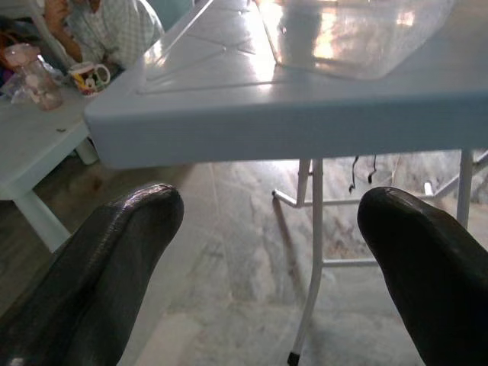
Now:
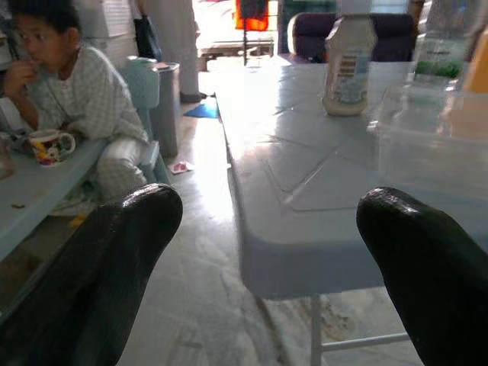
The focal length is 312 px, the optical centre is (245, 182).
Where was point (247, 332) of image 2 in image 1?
[265, 248]
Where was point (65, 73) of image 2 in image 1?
[96, 5]
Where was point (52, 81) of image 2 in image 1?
[87, 15]
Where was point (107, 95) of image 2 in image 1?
[136, 25]
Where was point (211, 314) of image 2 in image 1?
[235, 231]
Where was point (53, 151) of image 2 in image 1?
[90, 82]
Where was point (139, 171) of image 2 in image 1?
hidden
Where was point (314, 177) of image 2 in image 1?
[190, 67]
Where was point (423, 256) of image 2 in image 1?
on the gripper
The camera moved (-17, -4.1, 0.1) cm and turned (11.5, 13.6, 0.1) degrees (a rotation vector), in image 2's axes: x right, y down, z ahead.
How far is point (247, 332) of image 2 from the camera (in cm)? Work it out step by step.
In image 1: (265, 248)
Lens distortion: small
With the camera's turn undone = (265, 248) rotated by (-11.5, -13.6, -0.1) degrees = (189, 319)
Disparity in x = 189 − 247 = -58 px
Pixels from centre = 189 − 245 = -56 px
Depth = (focal length × move right − pixels from centre × move ahead) ÷ disparity = (312 × (-17) − (-56) × 0.1) ÷ (-58) = (-5304 − (-5.6)) ÷ (-58) = -5298.4 ÷ (-58) = 91.4 cm
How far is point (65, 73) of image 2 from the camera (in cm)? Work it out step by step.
In image 1: (96, 5)
Lens distortion: small
With the camera's turn undone = (96, 5) rotated by (-11.5, -13.6, -0.1) degrees = (12, 61)
Disparity in x = 12 − 65 = -53 px
Pixels from centre = 12 − 245 = -233 px
Depth = (focal length × move right − pixels from centre × move ahead) ÷ disparity = (312 × (-17) − (-233) × 0.1) ÷ (-53) = (-5304 − (-23.3)) ÷ (-53) = -5280.7 ÷ (-53) = 99.6 cm
